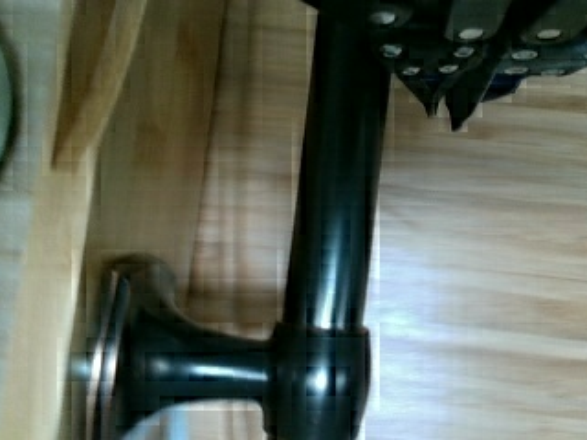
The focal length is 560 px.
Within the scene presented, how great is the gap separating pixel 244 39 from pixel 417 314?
127 millimetres

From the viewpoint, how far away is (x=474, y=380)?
21.1 centimetres

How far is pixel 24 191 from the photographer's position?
228 millimetres

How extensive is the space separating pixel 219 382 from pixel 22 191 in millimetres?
147

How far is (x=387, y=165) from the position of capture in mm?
218

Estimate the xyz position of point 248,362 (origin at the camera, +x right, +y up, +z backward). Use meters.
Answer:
(-0.009, -0.030, -0.120)

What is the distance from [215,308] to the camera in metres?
0.218

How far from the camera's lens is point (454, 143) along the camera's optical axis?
0.711ft

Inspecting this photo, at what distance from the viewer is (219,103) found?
224 millimetres

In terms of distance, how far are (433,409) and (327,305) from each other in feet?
0.383

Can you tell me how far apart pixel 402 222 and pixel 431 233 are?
0.040 feet

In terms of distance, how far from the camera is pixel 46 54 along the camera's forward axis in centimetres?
23.1

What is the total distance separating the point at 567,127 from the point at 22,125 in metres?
0.213

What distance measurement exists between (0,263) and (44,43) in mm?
87

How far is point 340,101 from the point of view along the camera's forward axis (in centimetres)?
12.0

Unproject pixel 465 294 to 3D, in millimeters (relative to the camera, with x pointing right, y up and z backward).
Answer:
(66, -29, -213)

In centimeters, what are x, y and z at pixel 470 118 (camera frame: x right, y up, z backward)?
(6.9, 4.0, -21.7)

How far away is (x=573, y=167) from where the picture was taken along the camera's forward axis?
21.5 cm

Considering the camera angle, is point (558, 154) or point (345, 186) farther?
point (558, 154)

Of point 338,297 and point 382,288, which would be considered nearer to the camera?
point 338,297
